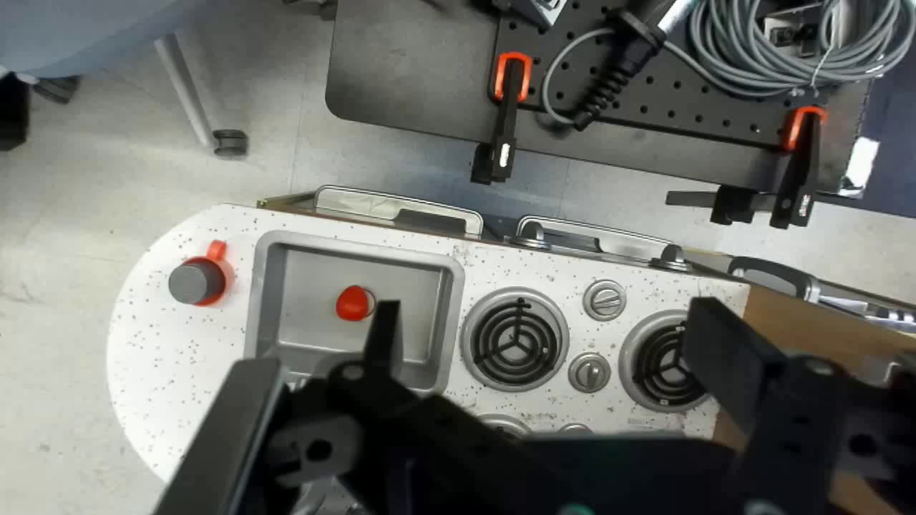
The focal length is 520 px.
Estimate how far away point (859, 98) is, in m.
0.587
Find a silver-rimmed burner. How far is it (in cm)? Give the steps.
Location: (517, 330)
Opposite edges: (461, 339), (568, 339)
Size in the image = 568 - 461 = 107 px
Actual size ~ 13.4 cm
Depth = focal length * actual size / size in the image = 520 * 13.4 / 107 = 65.1 cm
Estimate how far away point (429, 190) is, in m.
1.168
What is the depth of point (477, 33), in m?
0.560
